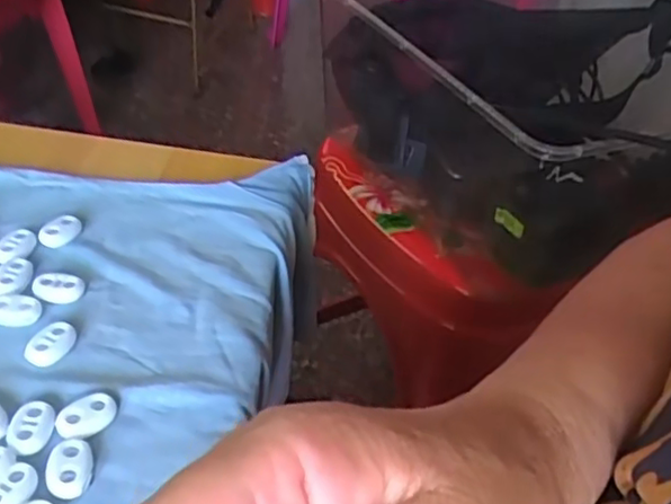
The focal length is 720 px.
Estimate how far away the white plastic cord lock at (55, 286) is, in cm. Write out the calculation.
Edge pixels: (31, 287), (85, 290)
Physical size ~ 2.4 cm
Apparent size = sqrt((85 - 31)**2 + (290 - 287)**2) = 54 px
Depth = focal length * physical size / apparent size = 720 * 2.4 / 54 = 32.0 cm
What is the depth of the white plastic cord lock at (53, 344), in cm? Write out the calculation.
Edge pixels: (28, 361), (73, 326)
Physical size ~ 2.4 cm
Apparent size = sqrt((73 - 28)**2 + (361 - 326)**2) = 57 px
Depth = focal length * physical size / apparent size = 720 * 2.4 / 57 = 30.3 cm
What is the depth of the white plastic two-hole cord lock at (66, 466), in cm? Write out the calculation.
Edge pixels: (69, 439), (69, 500)
Physical size ~ 2.1 cm
Apparent size = 500 - 439 = 61 px
Depth = focal length * physical size / apparent size = 720 * 2.1 / 61 = 24.8 cm
